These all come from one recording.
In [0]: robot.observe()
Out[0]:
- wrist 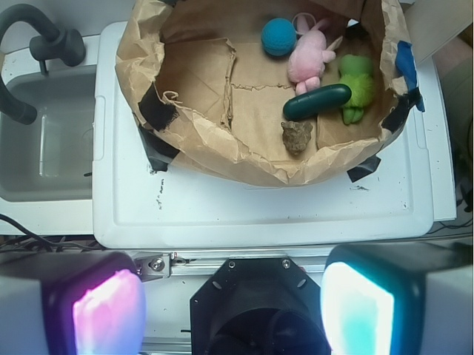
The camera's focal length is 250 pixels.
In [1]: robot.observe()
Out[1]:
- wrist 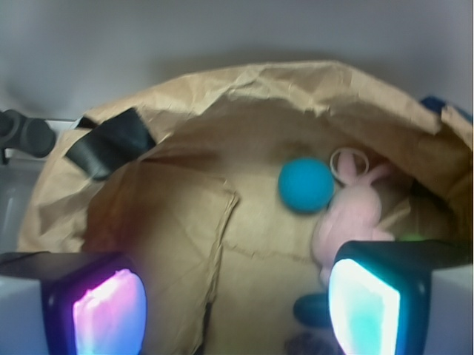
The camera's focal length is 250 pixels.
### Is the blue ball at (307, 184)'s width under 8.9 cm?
Yes

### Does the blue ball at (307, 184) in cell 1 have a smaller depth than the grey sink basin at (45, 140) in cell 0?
Yes

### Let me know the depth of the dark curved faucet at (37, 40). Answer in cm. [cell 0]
28.3 cm

